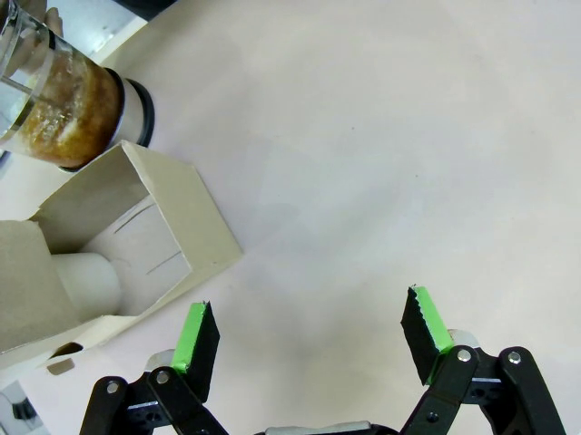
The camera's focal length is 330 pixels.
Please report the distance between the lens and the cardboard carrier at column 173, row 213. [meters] About 0.168 meters.
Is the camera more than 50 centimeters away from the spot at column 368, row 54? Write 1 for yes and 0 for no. 0
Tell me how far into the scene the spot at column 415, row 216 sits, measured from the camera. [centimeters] Its depth is about 22.9 centimeters.
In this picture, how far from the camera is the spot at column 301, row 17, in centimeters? Depth: 24.9 centimeters.
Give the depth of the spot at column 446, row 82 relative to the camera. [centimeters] That's 22.9 centimeters.
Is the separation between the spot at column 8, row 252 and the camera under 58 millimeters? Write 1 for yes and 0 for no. 0
